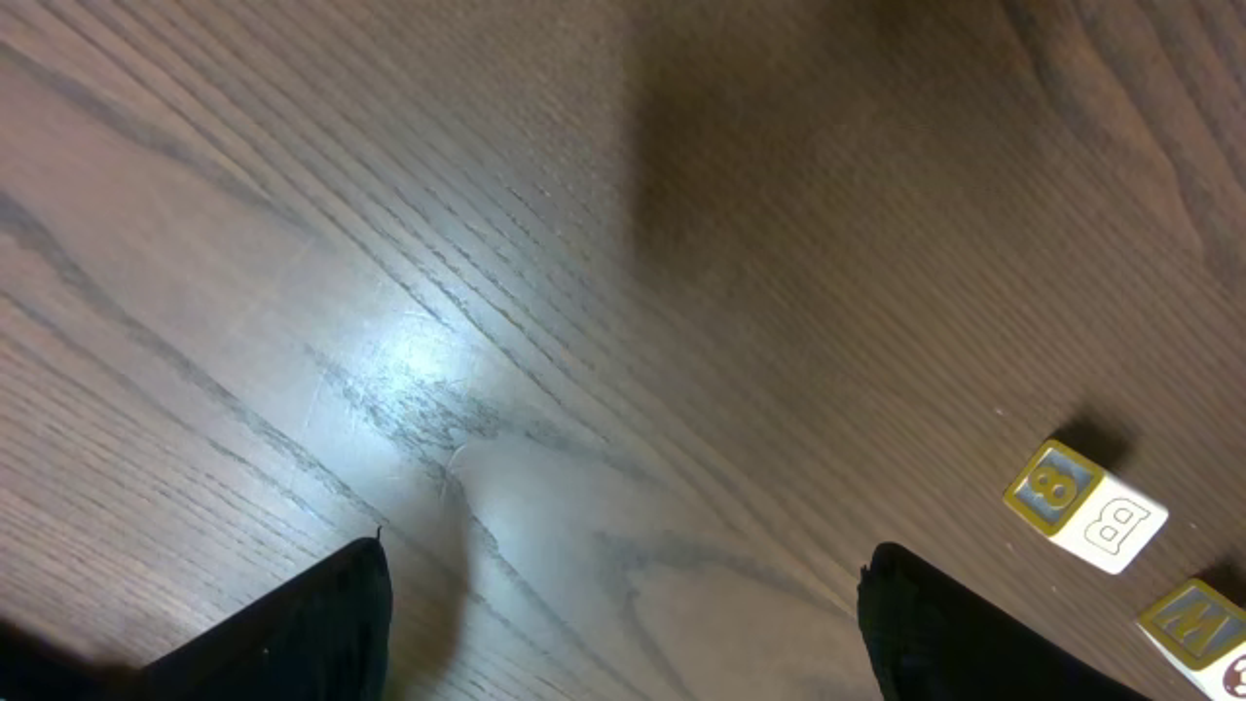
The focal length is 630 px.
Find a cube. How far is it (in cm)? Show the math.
Position in the image: (1093, 515)
Edge pixels: (1061, 545), (1106, 473)
Size in the image = sqrt((1106 - 1061)^2 + (545 - 473)^2) = 85 px
True size ≈ 2.8 cm
Distance from the camera = focal length * true size / size in the image = 630 * 2.8 / 85 = 20.8 cm
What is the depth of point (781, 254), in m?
0.212
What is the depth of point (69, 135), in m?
0.193
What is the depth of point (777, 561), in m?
0.246
